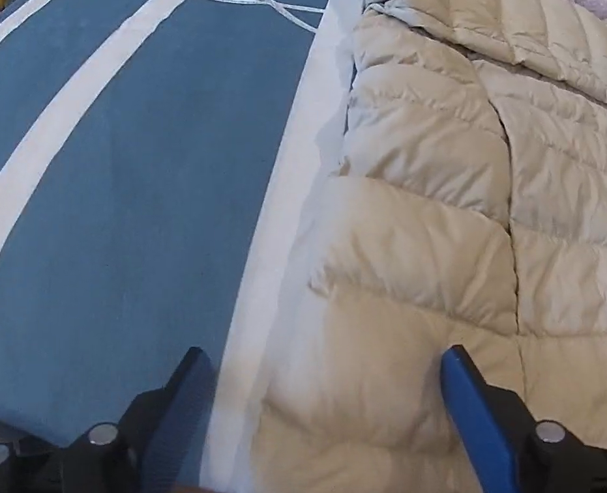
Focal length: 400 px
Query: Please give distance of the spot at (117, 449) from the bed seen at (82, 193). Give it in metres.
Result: Approx. 0.118m.
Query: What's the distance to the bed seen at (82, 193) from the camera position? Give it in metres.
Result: Approx. 0.152m.
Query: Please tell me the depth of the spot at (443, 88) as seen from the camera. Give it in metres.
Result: Approx. 0.173m.
